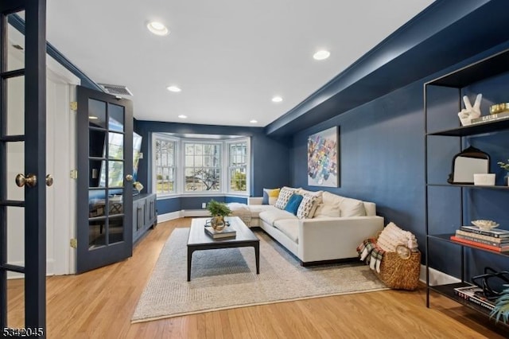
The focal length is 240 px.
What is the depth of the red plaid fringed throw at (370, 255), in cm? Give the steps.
Endpoints: (374, 238), (374, 271)
Physical span ≈ 35.4 cm
Apparent span = 271 − 238 = 33 px
Depth = focal length × physical span / apparent span = 240 × 35.4 / 33 = 257.5 cm
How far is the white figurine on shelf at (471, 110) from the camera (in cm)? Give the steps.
Endpoints: (465, 95), (465, 125)
Physical span ≈ 23.6 cm
Apparent span = 125 − 95 = 30 px
Depth = focal length × physical span / apparent span = 240 × 23.6 / 30 = 188.8 cm
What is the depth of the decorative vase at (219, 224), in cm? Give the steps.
Endpoints: (217, 215), (217, 231)
Physical span ≈ 19.7 cm
Apparent span = 231 − 215 = 16 px
Depth = focal length × physical span / apparent span = 240 × 19.7 / 16 = 295.5 cm
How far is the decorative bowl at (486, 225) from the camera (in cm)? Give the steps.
Endpoints: (471, 223), (499, 224)
Physical span ≈ 20.6 cm
Apparent span = √((499 − 471)² + (224 − 223)²) = 28 px
Depth = focal length × physical span / apparent span = 240 × 20.6 / 28 = 176.6 cm
